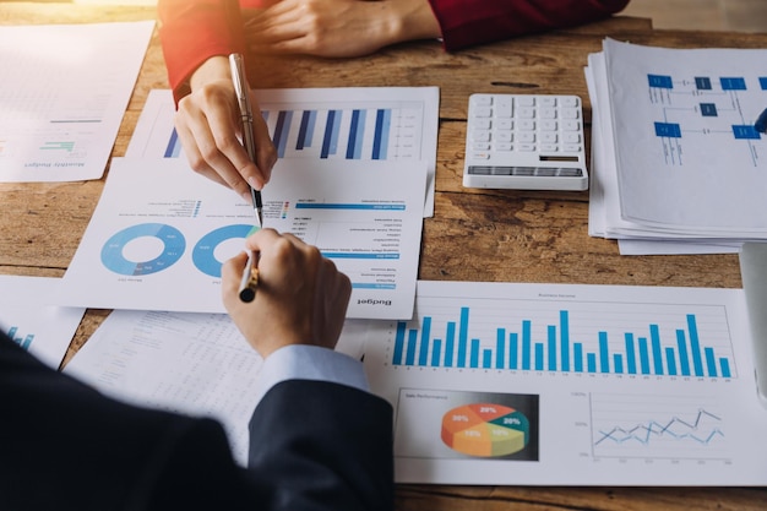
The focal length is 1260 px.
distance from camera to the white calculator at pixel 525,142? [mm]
1059 mm
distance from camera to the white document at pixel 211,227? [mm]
1050 mm
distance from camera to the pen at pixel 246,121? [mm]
1057 mm
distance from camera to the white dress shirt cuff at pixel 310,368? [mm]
899 mm
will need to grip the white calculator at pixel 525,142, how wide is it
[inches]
3.9 in
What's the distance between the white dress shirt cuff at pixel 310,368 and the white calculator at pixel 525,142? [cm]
29.3 cm
